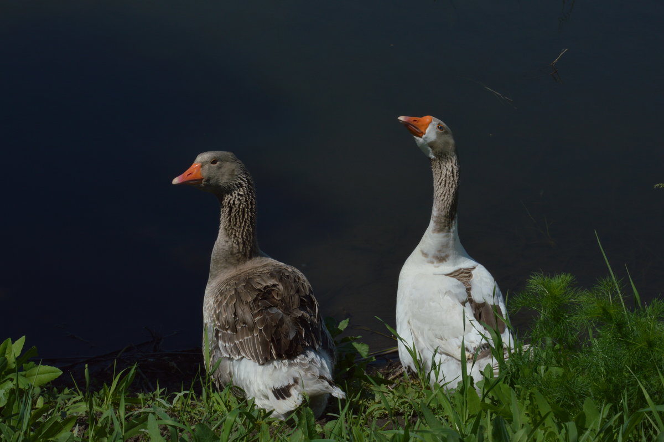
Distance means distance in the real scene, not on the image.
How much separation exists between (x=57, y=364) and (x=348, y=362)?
8.09 feet

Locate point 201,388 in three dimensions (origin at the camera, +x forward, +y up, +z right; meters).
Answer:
(8.96, -1.18, -0.92)

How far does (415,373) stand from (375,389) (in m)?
0.62

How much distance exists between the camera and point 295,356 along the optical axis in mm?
7406

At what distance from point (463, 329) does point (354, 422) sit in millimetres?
855

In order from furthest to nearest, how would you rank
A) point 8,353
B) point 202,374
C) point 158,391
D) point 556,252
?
point 556,252 → point 202,374 → point 158,391 → point 8,353

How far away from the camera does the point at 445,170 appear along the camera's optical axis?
10.2 metres

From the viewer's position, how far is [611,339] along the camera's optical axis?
6.16m

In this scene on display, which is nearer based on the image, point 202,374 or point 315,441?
point 315,441

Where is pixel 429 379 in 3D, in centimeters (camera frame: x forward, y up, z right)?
(810, -101, 62)

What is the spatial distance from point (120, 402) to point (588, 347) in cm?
242

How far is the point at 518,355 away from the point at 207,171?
3.66m

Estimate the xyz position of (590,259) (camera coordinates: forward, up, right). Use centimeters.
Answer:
(1307, -40, 266)

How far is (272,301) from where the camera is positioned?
8.01 metres

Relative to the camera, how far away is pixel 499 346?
695 cm

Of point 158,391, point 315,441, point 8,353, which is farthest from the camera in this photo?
point 158,391

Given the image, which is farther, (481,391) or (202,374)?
(202,374)

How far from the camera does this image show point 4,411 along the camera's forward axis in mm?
6016

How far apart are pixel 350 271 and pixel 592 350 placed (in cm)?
600

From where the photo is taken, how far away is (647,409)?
5.43 meters

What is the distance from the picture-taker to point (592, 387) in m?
6.02

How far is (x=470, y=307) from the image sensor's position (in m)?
8.53

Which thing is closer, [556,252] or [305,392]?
[305,392]
